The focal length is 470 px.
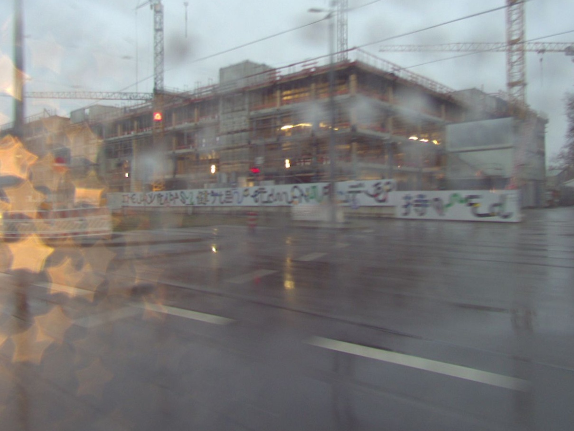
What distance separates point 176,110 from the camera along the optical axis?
7205 centimetres

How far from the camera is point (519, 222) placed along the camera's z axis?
101 ft

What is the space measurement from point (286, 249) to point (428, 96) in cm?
5854

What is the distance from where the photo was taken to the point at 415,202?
35487mm

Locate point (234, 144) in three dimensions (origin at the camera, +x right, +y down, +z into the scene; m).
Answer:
(-7.14, -9.41, 63.66)

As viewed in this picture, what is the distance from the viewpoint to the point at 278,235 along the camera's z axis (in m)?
18.9

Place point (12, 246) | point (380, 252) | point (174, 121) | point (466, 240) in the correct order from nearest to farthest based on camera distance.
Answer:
point (380, 252) < point (12, 246) < point (466, 240) < point (174, 121)

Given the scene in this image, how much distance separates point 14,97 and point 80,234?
5.42 metres

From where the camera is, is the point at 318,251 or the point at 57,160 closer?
the point at 318,251

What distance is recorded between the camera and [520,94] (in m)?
57.5

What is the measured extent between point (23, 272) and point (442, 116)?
212 ft

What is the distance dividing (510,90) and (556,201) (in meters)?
14.2

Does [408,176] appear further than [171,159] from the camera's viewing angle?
No

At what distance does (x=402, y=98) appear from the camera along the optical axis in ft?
218

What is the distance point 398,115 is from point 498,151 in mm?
17445

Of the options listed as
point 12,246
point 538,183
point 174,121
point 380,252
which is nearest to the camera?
point 380,252

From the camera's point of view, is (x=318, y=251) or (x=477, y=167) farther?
(x=477, y=167)

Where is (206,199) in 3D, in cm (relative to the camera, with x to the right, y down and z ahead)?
(-965, -185, 5655)

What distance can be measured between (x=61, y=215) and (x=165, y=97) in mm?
65656

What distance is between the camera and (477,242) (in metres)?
32.6

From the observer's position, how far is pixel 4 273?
16.5 meters

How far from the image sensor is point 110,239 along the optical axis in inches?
638

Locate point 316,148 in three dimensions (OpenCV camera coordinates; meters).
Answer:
(3.42, -7.63, 55.26)
